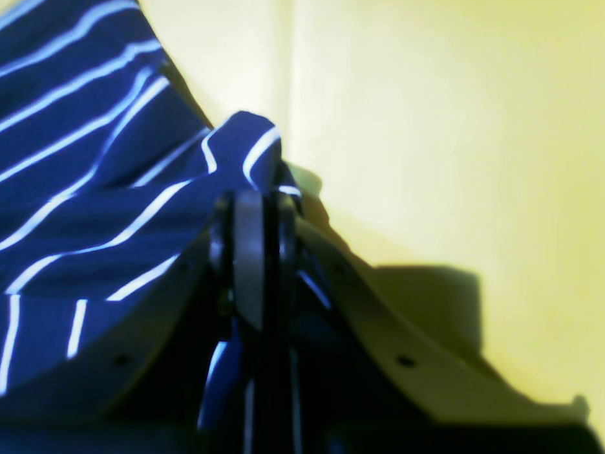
Q1. What's the range from the camera to the spot at pixel x=404, y=65?
a) 31.9 centimetres
b) 10.3 centimetres
c) 56.0 centimetres
d) 18.1 centimetres
A1. d) 18.1 centimetres

Q2. How far is the spot at pixel x=446, y=94 to the spot at pixel x=331, y=167?
a) 6.6 centimetres
b) 13.9 centimetres
A2. a) 6.6 centimetres

Q3. Distance from camera to the spot at pixel x=446, y=94: does it exceed 7 centimetres?
a) No
b) Yes
A3. b) Yes

Q4. please estimate depth for the spot at pixel x=331, y=167
a) 16.7 centimetres
b) 10.7 centimetres
c) 6.9 centimetres
d) 4.4 centimetres
A4. a) 16.7 centimetres

Q5. Work out how far the spot at pixel x=468, y=202 is from the camera's viewpoint.
a) 8.2 centimetres
b) 16.7 centimetres
c) 2.0 centimetres
d) 4.0 centimetres
A5. b) 16.7 centimetres

Q6. please estimate depth for the spot at pixel x=514, y=97
a) 9.9 centimetres
b) 17.9 centimetres
A6. b) 17.9 centimetres

